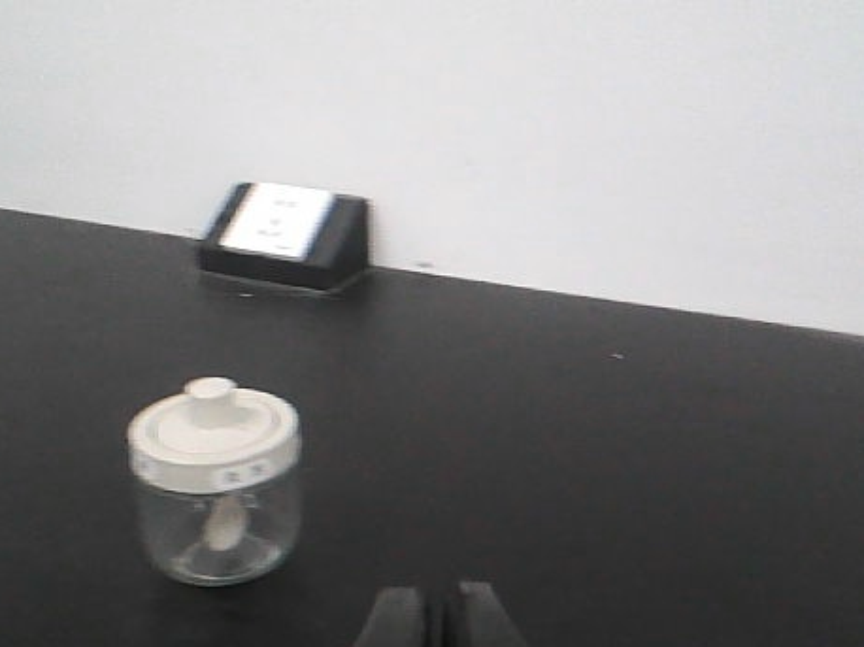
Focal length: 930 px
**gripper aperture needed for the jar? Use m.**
0.08

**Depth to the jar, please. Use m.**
0.44

